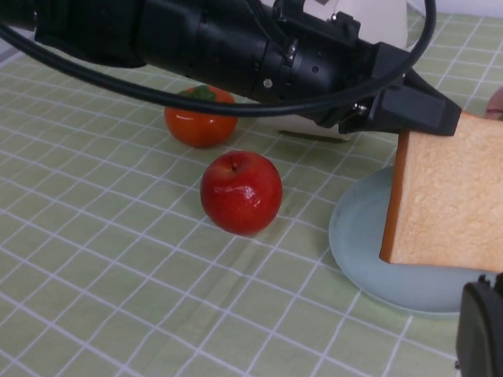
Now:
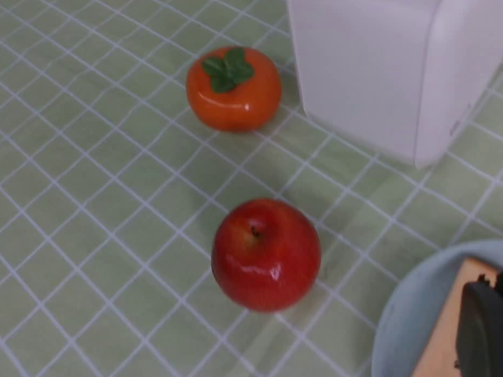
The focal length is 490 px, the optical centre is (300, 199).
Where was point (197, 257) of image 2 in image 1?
[185, 221]
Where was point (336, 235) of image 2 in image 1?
[291, 188]
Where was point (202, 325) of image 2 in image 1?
[195, 259]
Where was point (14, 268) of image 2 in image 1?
[26, 257]
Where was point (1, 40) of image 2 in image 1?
out of view
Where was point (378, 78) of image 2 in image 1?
hidden
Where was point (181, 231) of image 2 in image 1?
[168, 209]
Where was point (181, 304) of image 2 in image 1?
[176, 250]
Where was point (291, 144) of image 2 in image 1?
[248, 147]
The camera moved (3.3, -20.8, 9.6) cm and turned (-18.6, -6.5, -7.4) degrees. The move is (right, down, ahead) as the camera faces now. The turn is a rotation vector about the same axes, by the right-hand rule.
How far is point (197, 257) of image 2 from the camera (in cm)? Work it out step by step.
Same point in image 1: (185, 221)
Lens distortion: small
Without the rotation = (185, 221) rotated by (18.6, 6.5, 7.4) degrees = (248, 48)
Shift in y = 48 - 257 = -209 px
Pixels from centre = 48 - 199 = -151 px
Depth = (focal length · move down - pixels from centre · move ahead) / shift = (490 · (-20.8) - (-151) · 9.6) / (-209) = (-10192 - (-1449.6)) / (-209) = -8742.4 / (-209) = 41.8 cm
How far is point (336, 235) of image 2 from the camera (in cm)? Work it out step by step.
Same point in image 1: (291, 188)
Lens distortion: small
Without the rotation = (291, 188) rotated by (18.6, 6.5, 7.4) degrees = (361, 24)
Shift in y = 24 - 235 = -211 px
Pixels from centre = 24 - 199 = -175 px
Depth = (focal length · move down - pixels from centre · move ahead) / shift = (490 · (-20.8) - (-175) · 9.6) / (-211) = (-10192 - (-1680)) / (-211) = -8512 / (-211) = 40.3 cm
